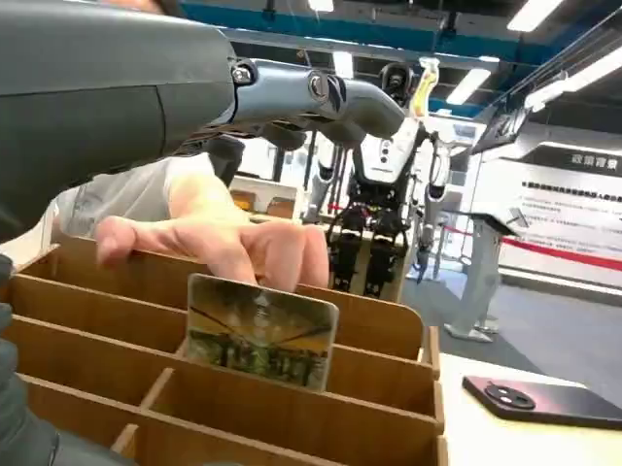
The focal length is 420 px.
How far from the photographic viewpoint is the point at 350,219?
2.105 metres

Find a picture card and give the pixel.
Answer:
(262, 332)

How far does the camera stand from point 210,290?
18.2 cm

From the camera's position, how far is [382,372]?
0.204 meters

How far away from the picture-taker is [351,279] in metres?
2.177

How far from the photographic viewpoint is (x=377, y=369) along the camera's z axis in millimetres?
204

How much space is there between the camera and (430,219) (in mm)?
2049
